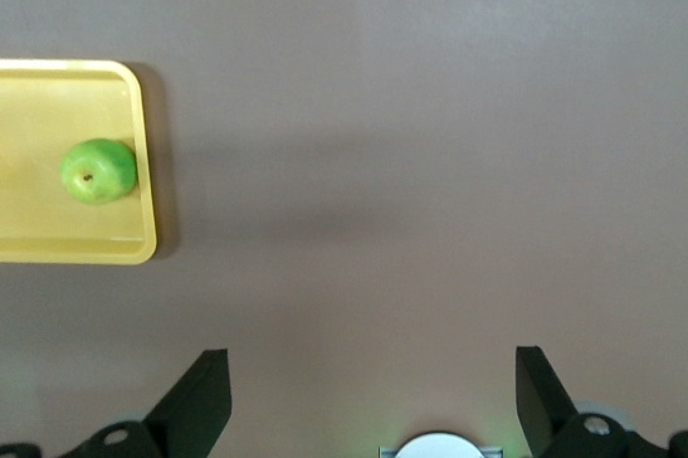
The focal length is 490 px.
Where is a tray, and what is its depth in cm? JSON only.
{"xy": [57, 102], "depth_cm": 62.2}
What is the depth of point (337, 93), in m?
0.612
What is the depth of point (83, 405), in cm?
73.2
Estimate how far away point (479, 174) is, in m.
0.631
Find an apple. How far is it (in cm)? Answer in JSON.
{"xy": [98, 167], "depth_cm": 57.4}
